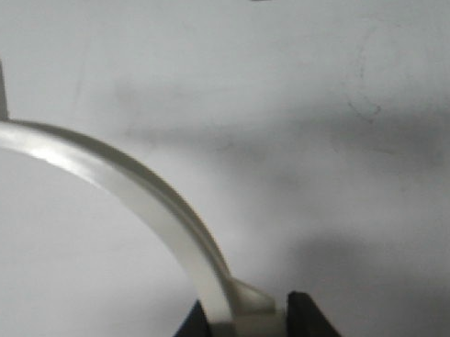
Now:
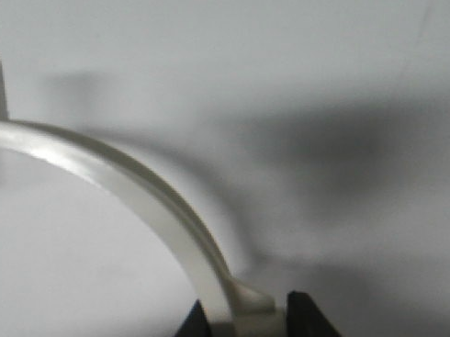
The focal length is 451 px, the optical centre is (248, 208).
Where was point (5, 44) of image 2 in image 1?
out of view
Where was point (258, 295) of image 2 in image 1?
moved
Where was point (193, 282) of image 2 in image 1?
moved
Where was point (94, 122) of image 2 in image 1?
out of view
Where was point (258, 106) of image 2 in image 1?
out of view
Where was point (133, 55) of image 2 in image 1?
out of view
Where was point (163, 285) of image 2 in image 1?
out of view
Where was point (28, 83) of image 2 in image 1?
out of view
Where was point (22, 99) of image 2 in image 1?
out of view
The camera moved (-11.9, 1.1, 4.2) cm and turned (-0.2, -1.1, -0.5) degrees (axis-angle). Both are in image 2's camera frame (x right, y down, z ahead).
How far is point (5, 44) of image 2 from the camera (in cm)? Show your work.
Same point in image 1: out of view, so can't triangulate
Estimated depth ≈ 14.0 cm
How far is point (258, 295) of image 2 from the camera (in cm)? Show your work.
Same point in image 1: it moved, so can't triangulate
Estimated depth ≈ 10.5 cm
